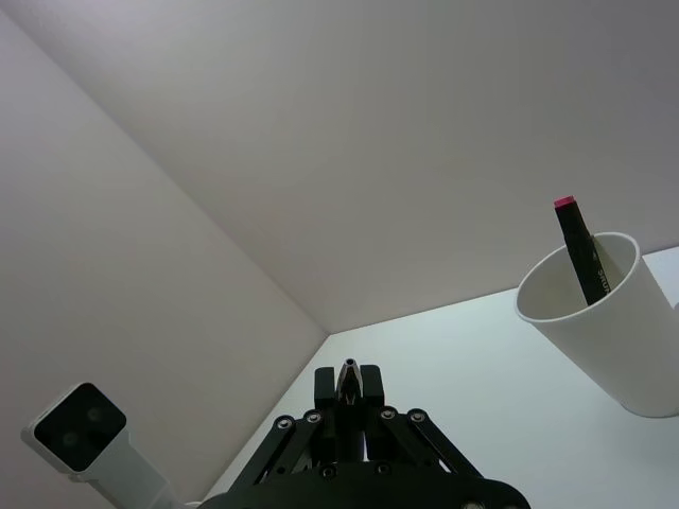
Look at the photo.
Input: Less than 20 centimeters from the camera: is that where point 487,17 is? Yes or no?
Output: no
Input: How far back from the lens is point 317,352? A rough figure will do.
Output: 90 centimeters
Input: Does point 174,255 fall at a range of less than 140 centimeters from the camera? Yes or no?
Output: yes
Input: Does the camera see point 341,273 at a greater distance than point 333,17? Yes or no?
Output: yes
Input: Please give distance of point 325,48 from point 341,273. A rough figure will do.
Output: 40 centimeters
